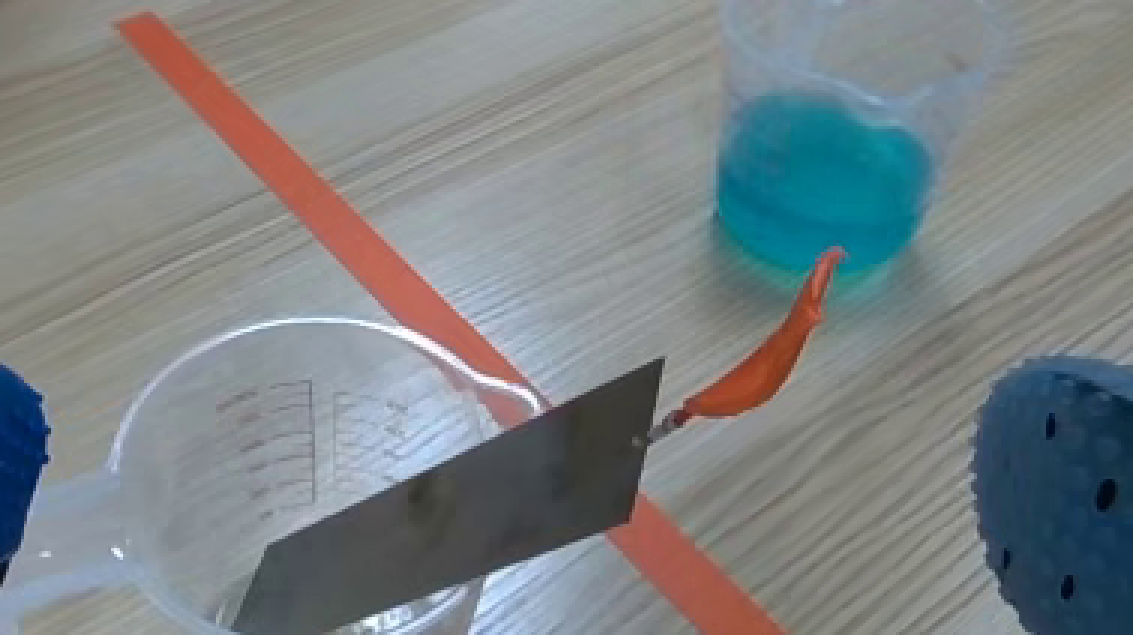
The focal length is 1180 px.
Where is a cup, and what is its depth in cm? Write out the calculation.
Location: (864, 58)
Opposite edges: (727, 53), (943, 163)
Span in the image = sqrt((943 - 727)**2 + (163 - 53)**2) = 242 px
Physical span ~ 8.4 cm
Depth = focal length * physical span / span in the image = 1180 * 8.4 / 242 = 41.0 cm
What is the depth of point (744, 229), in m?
0.433
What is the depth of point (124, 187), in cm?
46.2
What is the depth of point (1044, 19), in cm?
56.1
